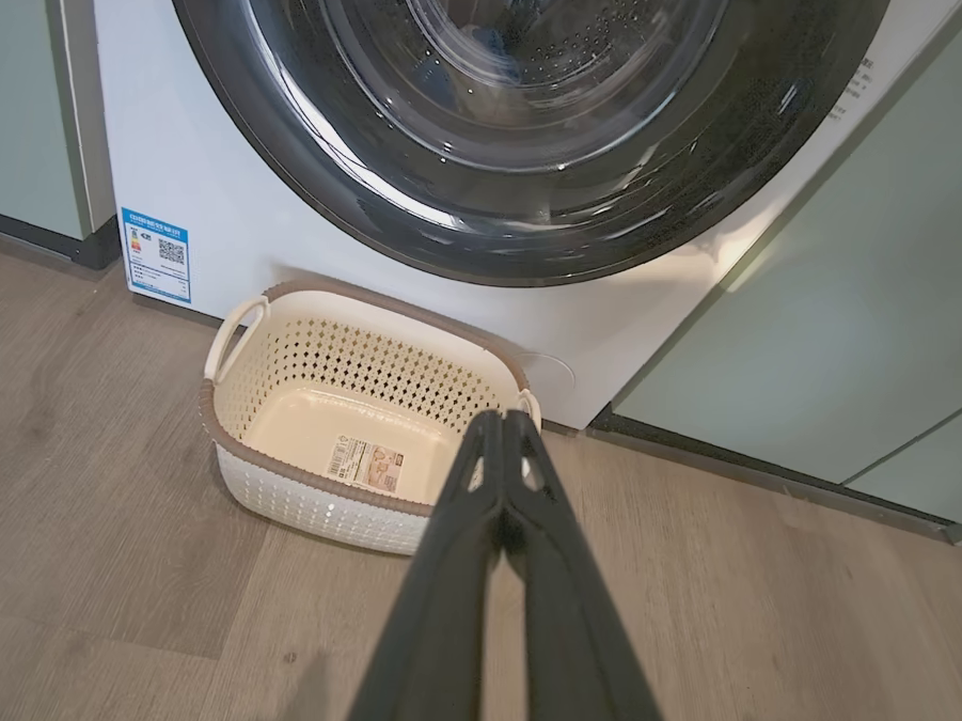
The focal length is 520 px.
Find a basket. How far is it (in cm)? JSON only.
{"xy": [352, 382], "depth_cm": 63.7}
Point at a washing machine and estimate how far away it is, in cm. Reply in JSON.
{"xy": [509, 147], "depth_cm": 44.9}
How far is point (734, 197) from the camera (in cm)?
41.5
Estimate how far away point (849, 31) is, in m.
0.329
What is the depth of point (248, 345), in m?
0.507
